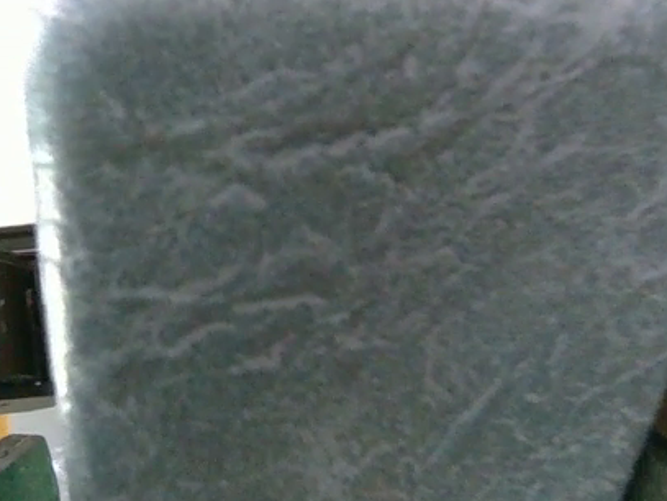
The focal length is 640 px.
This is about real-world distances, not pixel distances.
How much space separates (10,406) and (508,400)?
0.35 metres

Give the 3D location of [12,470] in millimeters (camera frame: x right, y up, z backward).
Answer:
(-43, -29, -84)

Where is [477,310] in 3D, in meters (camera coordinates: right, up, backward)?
(0.015, -0.006, -0.067)

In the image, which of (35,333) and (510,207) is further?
(35,333)

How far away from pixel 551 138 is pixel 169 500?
54 mm

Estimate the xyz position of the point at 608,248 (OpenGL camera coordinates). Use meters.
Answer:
(0.028, 0.000, -0.066)

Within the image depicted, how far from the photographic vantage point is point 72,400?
0.200 ft

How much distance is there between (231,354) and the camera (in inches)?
2.47

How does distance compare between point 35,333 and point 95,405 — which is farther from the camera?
point 35,333

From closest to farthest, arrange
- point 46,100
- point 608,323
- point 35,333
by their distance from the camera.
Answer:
point 46,100 → point 608,323 → point 35,333

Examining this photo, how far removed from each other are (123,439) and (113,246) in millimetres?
21

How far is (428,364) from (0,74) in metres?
0.62

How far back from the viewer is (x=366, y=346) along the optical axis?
0.07m

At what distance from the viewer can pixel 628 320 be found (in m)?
0.07

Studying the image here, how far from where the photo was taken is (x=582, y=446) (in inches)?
3.10

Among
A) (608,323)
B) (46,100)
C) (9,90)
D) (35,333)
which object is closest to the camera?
(46,100)

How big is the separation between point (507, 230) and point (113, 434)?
44mm

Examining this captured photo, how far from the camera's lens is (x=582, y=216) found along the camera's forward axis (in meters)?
0.06

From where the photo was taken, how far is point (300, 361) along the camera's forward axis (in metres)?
0.07

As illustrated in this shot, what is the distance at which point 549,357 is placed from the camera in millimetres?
71

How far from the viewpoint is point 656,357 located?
0.07 m

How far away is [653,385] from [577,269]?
2.1cm
